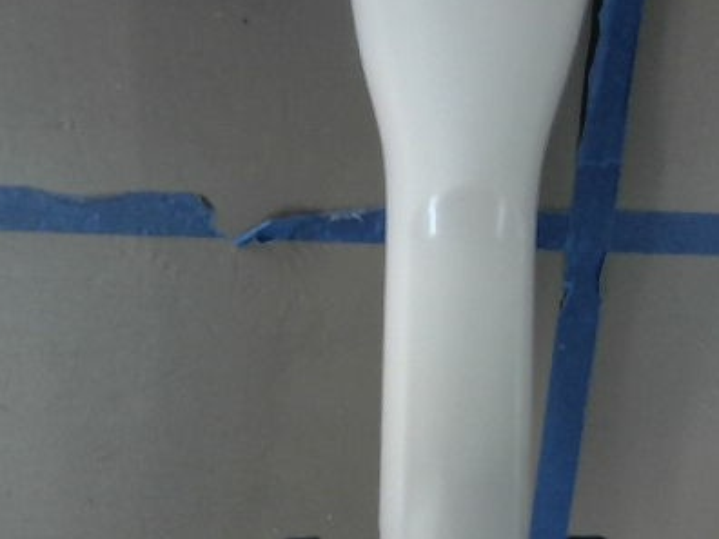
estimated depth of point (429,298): 4.7 inches
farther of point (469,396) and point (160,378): point (160,378)
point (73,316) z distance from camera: 7.5 inches
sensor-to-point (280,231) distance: 7.3 inches
